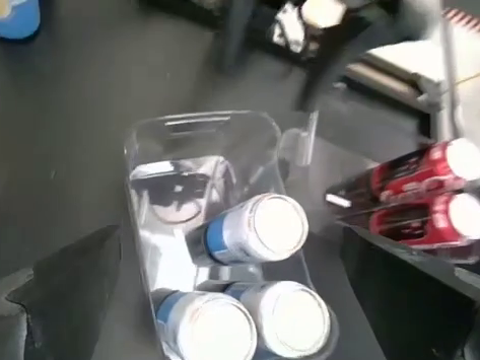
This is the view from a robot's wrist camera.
**Question:** Measuring the gap starting at the gripper and ending at the red metal soda can at 440,221, which direction would the ruler point, from the camera's view, left or right?
**Answer:** right

**Question:** If a gripper meant to grasp the rightmost of the red metal soda can at 440,221 or the white-and-blue soda can at 258,233 in the image slipped onto the other one, which did it end up grasping?
**Answer:** the white-and-blue soda can

